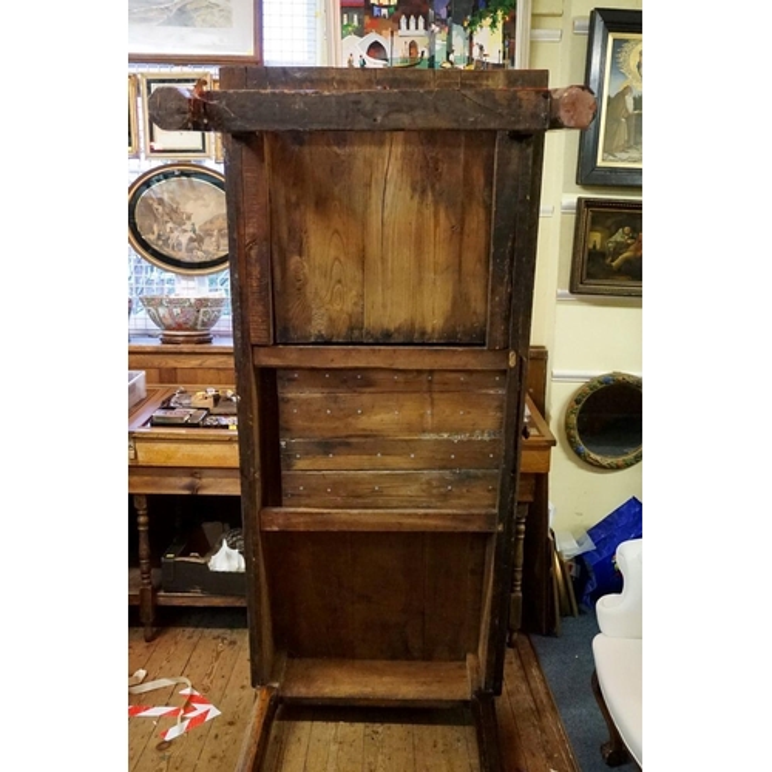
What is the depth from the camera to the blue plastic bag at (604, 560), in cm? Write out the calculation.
Edge pixels: (630, 497), (588, 609)
True size parallel to the image plane ~ 40.7 cm
Apparent size = sqrt((630 - 588)**2 + (609 - 497)**2) = 120 px
Focal length ~ 680 px
Depth = focal length * true size / apparent size = 680 * 40.7 / 120 = 230.6 cm
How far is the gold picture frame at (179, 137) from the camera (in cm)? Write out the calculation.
Edge pixels: (182, 72), (182, 158)
True size parallel to the image plane ~ 28.9 cm
Apparent size = 158 - 72 = 86 px
Depth = focal length * true size / apparent size = 680 * 28.9 / 86 = 228.5 cm
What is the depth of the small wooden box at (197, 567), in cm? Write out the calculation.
Edge pixels: (161, 559), (243, 559)
True size parallel to the image plane ~ 25.4 cm
Apparent size = 243 - 161 = 82 px
Depth = focal length * true size / apparent size = 680 * 25.4 / 82 = 210.6 cm
